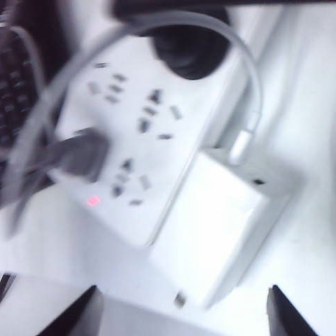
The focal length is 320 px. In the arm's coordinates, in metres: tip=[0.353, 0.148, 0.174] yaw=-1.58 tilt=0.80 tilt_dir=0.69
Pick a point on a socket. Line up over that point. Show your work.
Socket: at (137, 140)
Going straight down, the gripper lands at: (286, 244)
Gap right in the image ≈ -0.070 m
Gap up in the image ≈ 0.053 m
Image right, in the arm's axes = (cos(yaw), sin(yaw)) = (cos(-1.58), sin(-1.58)) = (-0.009, -1.000)
Image up, in the arm's axes = (-sin(yaw), cos(yaw)) = (1.000, -0.009)
Move = gap right * image right + gap up * image up = -0.070 * (-0.009, -1.000) + 0.053 * (1.000, -0.009) = (0.054, 0.070) m
New position = tip + move = (0.353, 0.148) + (0.054, 0.070) = (0.407, 0.218) m
Length of the move = sqrt(0.054^2 + 0.070^2) = 0.088 m
Lined up already (within 0.02 m)? 0.088 >= 0.02, so no
